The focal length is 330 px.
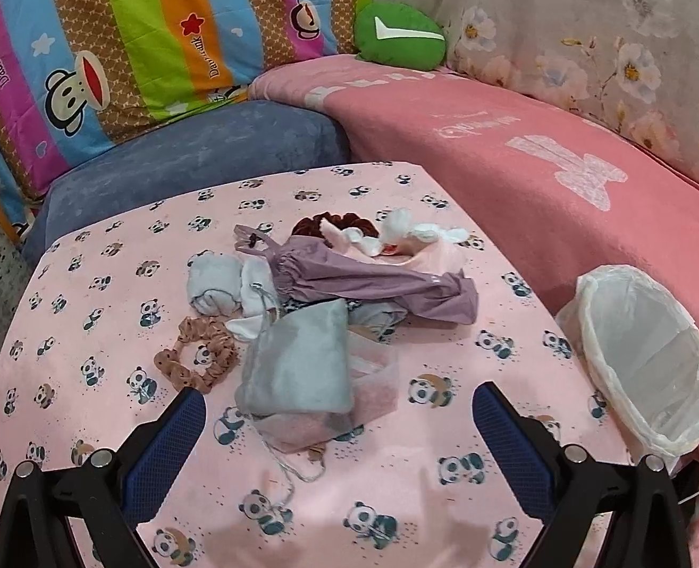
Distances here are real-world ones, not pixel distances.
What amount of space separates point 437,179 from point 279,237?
0.322 meters

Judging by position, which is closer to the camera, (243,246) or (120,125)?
(243,246)

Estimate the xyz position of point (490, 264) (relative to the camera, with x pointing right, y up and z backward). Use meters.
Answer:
(0.153, 0.021, -0.332)

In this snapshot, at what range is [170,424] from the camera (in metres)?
0.081

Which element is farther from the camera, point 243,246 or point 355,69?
point 355,69

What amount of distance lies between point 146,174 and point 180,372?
1.551ft

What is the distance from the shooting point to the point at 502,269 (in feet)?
1.076

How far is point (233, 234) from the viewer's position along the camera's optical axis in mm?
365

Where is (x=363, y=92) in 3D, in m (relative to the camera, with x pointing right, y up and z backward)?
(0.036, 0.448, -0.671)

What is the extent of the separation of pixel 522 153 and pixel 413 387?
1.424 feet

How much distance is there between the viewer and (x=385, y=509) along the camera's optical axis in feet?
0.572

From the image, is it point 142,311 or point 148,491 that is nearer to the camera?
point 148,491

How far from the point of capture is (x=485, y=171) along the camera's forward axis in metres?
0.453

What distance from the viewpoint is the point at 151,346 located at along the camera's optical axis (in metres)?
0.258

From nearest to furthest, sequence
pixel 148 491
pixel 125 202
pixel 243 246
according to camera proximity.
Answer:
pixel 148 491, pixel 243 246, pixel 125 202

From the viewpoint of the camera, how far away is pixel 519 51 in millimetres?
763

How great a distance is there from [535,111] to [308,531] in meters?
0.963

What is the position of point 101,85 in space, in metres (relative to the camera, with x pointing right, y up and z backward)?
(-0.615, 0.507, -0.527)

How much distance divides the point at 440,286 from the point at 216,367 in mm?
180

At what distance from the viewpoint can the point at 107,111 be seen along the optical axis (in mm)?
585

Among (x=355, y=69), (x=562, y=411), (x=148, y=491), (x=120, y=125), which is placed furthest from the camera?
(x=355, y=69)

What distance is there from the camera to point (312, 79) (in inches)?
30.66

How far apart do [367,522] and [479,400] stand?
0.432ft
